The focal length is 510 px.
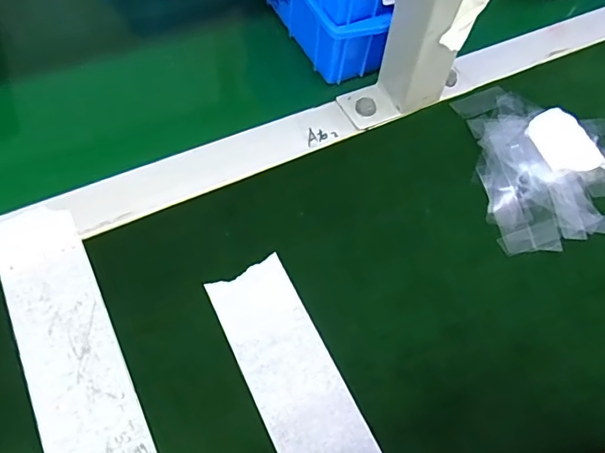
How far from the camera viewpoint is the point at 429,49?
366 millimetres

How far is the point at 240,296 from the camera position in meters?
0.333

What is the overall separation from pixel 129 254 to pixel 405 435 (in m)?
0.208

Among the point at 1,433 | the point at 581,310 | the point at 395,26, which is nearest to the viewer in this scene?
the point at 1,433

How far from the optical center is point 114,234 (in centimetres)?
35.4

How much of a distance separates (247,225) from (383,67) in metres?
0.178

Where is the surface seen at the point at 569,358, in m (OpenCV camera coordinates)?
(0.164, 0.081, 0.308)

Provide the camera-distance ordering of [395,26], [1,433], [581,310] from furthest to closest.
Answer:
[395,26] → [581,310] → [1,433]

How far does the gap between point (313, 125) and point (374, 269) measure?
0.440ft

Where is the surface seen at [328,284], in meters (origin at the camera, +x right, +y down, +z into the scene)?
(0.018, 0.038, 0.340)

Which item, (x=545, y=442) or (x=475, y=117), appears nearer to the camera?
(x=545, y=442)

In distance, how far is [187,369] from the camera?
12.10 inches

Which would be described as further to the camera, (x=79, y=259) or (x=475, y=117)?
(x=475, y=117)

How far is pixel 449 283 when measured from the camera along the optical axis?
1.113 feet

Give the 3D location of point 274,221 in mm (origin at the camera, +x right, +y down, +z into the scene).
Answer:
(-19, -3, 361)

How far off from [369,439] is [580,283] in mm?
177

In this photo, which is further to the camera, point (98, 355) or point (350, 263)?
point (350, 263)

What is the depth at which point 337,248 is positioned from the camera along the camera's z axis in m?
0.356

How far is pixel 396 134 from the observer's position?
0.414 metres

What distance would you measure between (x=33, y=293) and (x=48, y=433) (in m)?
0.088

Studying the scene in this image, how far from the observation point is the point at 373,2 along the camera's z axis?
38.0 centimetres

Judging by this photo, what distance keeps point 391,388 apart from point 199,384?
0.114 m

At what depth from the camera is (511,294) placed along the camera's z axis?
1.079 feet
